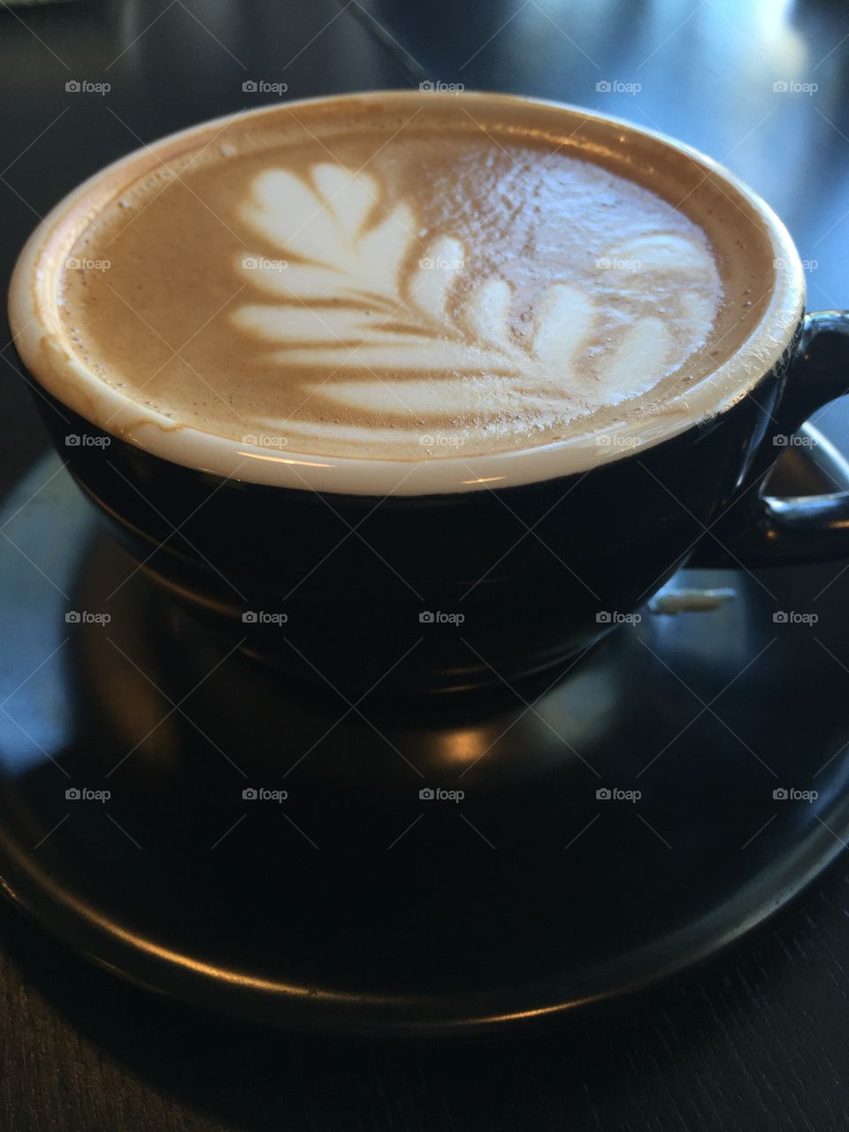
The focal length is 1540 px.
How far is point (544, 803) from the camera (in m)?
0.199
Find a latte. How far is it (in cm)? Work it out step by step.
Position in the image: (410, 282)
Opposite edges: (59, 282), (767, 282)
Span in the image = 767 - 59 = 708 px
True span ~ 10.1 cm
Depth = focal length * true span / span in the image = 1540 * 10.1 / 708 = 22.0 cm
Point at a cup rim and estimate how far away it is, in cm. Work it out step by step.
Position in the image: (348, 469)
Opposite edges: (15, 339), (784, 350)
Span in the image = sqrt((784 - 15)**2 + (350 - 339)**2) = 769 px
True span ~ 9.1 cm
Depth = focal length * true span / span in the image = 1540 * 9.1 / 769 = 18.2 cm
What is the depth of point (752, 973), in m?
0.187
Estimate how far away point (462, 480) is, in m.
0.173
